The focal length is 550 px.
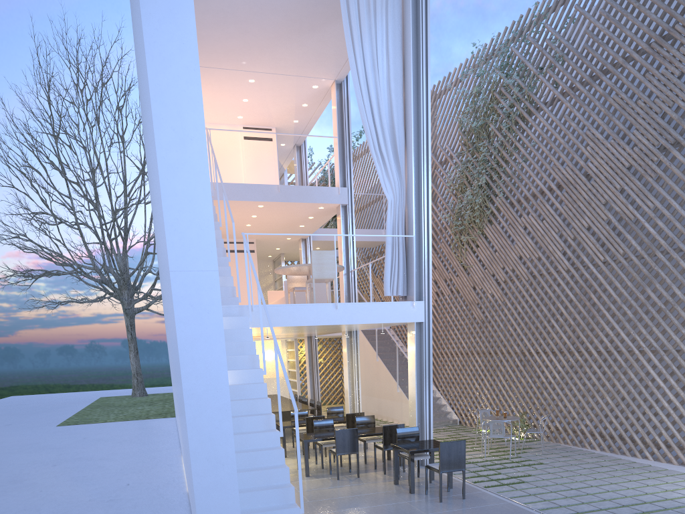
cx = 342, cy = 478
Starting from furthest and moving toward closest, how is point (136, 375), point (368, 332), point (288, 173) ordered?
1. point (136, 375)
2. point (288, 173)
3. point (368, 332)

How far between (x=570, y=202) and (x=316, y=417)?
3089mm

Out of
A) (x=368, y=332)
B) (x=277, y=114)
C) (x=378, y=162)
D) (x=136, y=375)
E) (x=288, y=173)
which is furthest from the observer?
(x=136, y=375)

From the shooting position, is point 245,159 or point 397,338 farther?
point 397,338

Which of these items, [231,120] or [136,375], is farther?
[136,375]

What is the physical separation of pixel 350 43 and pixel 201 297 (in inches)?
122

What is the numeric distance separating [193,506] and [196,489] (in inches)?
21.0

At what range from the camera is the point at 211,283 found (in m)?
2.24

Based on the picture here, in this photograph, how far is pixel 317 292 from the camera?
226 inches

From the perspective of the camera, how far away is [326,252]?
14.2 feet

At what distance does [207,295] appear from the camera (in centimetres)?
225

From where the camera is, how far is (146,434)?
25.4 ft

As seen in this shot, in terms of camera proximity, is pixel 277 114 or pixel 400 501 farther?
pixel 277 114

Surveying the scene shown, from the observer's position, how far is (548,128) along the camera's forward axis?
5236 mm

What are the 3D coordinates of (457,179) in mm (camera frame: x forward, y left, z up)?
(6657, -1387, 3611)

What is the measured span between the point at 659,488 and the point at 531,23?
4.78 metres

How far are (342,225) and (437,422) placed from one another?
8.53 ft

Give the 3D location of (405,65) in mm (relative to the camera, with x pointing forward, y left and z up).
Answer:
(4185, -476, 3140)

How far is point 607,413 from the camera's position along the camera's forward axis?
199 inches

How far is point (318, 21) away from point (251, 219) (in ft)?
7.09

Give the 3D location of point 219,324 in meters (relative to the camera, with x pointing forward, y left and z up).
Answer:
(2.29, 0.51, 0.64)

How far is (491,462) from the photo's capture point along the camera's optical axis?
4874 millimetres

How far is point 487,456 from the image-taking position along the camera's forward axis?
5140 mm
